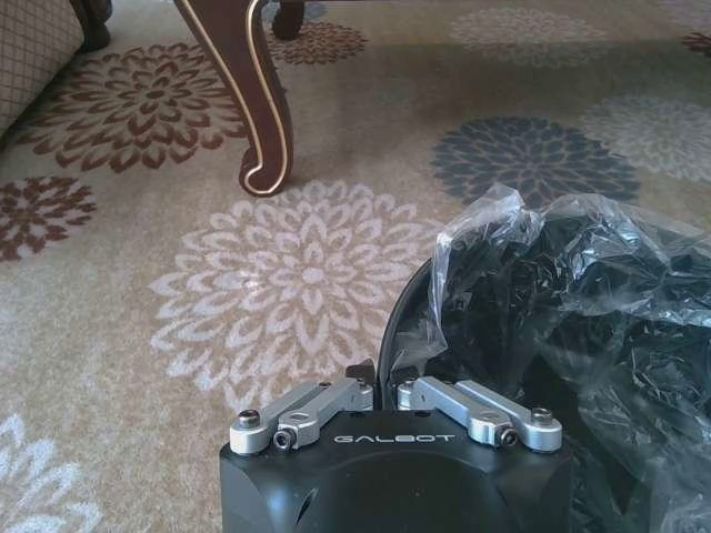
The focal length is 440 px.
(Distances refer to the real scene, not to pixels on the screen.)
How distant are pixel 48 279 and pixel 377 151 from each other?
1.937 feet

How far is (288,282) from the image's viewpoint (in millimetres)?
633

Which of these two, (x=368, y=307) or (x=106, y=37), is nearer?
(x=368, y=307)

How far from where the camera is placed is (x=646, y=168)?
825 mm

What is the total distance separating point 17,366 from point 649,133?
1.166m

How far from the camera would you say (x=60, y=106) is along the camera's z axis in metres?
0.963

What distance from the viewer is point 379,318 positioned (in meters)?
0.595

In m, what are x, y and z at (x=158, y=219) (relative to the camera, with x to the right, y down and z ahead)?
(-0.330, -0.089, 0.722)

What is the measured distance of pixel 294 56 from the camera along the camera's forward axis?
1147mm

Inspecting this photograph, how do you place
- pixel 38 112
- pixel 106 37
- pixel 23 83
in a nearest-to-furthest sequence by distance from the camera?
pixel 23 83, pixel 38 112, pixel 106 37

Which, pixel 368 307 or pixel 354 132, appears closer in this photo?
pixel 368 307

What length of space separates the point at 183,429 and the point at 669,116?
1122 millimetres

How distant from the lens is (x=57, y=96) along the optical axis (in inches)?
39.05

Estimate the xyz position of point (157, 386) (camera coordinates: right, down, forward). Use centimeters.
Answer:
(-24.1, 13.6, 52.4)

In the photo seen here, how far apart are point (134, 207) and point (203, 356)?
34.3 cm

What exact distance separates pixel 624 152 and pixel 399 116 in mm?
457

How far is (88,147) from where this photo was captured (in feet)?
2.823

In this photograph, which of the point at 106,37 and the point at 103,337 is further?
the point at 106,37

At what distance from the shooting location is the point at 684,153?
0.857 meters

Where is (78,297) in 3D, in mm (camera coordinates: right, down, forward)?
(-394, 33, 612)

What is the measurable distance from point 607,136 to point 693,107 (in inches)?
10.70

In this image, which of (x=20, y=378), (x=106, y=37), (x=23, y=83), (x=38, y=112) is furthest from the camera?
(x=106, y=37)

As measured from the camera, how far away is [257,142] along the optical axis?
0.687m
